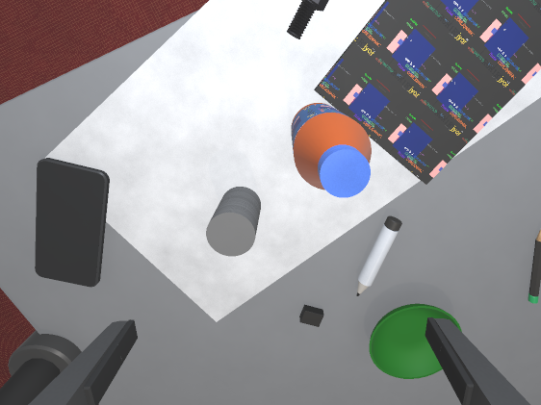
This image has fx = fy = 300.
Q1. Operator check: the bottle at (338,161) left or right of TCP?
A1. With respect to the fingers, the bottle at (338,161) is located on the right.

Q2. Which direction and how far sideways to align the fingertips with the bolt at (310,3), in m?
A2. Measured left/right from the fingertips, the bolt at (310,3) sits 0.022 m right.

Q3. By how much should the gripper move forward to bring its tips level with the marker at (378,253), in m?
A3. For the fingertips to be even with the marker at (378,253), the arm must advance 0.230 m.

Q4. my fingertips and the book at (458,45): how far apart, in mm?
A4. From the fingertips, the distance to the book at (458,45) comes to 311 mm.

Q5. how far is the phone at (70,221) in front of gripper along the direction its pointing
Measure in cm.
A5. In the pointing direction, the distance still to close between the jaws and the phone at (70,221) is 23.2 cm.

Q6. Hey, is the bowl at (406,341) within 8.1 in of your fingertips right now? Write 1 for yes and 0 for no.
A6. 0

